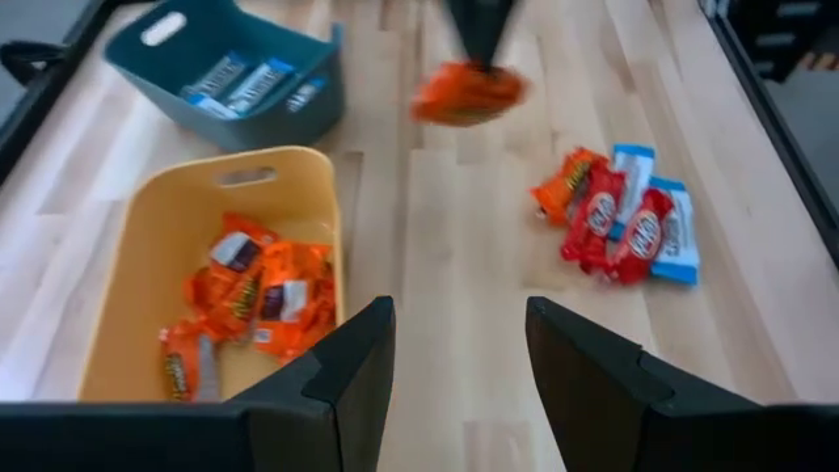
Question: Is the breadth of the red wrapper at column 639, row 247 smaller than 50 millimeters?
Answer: Yes

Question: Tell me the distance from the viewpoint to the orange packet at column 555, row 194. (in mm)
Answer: 335 millimeters

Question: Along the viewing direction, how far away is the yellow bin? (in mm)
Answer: 323 millimeters

